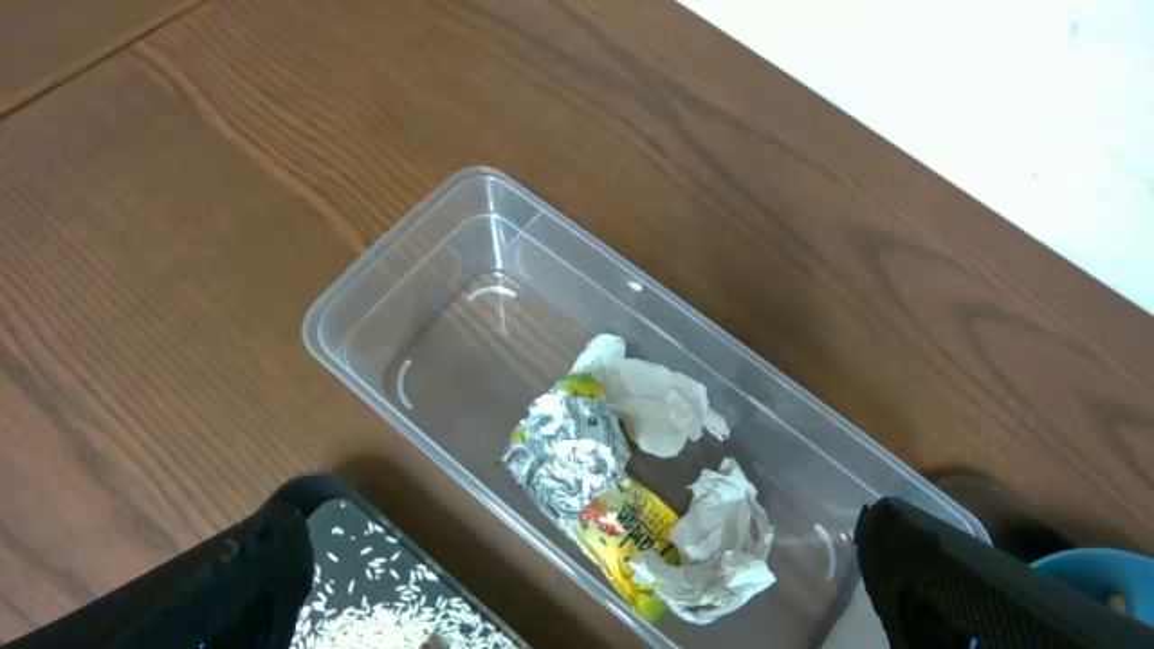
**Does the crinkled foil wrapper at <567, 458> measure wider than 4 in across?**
No

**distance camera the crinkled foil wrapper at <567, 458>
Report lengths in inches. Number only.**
12.4

